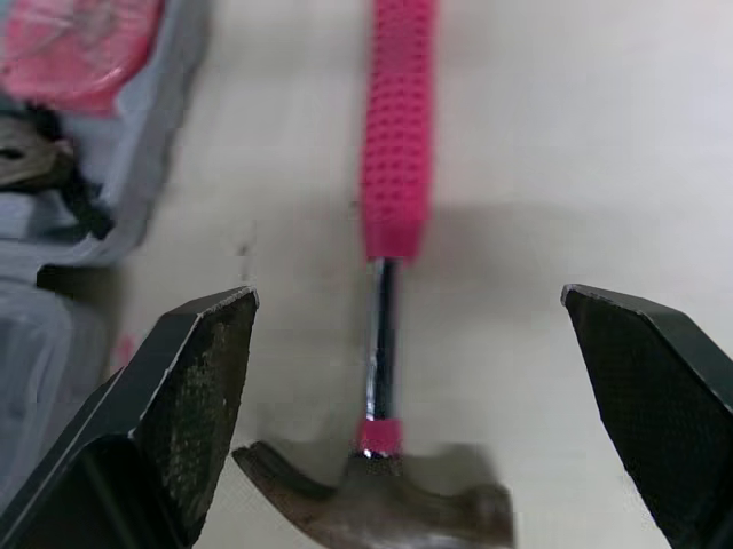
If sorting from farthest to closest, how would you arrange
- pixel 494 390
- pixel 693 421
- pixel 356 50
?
pixel 356 50
pixel 494 390
pixel 693 421

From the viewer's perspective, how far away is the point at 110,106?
15.0 centimetres

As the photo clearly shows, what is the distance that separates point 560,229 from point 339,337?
2.98 inches

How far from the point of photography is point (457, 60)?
15.3 cm

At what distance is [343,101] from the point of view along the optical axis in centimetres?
15.5

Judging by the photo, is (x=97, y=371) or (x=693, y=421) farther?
(x=97, y=371)

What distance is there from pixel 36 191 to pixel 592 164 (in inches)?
7.21

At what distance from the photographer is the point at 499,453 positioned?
0.409 ft

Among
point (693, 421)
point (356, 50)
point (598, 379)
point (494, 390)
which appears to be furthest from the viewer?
point (356, 50)

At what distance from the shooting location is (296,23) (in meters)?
0.164

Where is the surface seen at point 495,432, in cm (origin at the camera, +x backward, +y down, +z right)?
(-12.6, 4.5, 3.6)

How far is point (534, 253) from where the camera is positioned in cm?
13.6

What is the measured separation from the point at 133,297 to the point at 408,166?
99 millimetres

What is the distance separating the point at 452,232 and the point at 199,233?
0.273 feet

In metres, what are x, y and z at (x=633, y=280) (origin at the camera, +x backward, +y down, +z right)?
(-0.131, 0.002, 0.078)

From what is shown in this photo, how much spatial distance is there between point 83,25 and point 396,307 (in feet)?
0.486

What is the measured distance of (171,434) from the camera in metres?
0.061

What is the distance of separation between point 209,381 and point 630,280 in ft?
0.392

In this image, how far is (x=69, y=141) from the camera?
0.507ft

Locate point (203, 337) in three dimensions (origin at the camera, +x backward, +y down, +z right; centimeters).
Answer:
(-7.2, 1.0, -2.7)

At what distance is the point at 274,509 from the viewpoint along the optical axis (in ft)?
0.425

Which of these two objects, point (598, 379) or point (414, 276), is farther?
point (414, 276)

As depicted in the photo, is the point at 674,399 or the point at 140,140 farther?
the point at 140,140
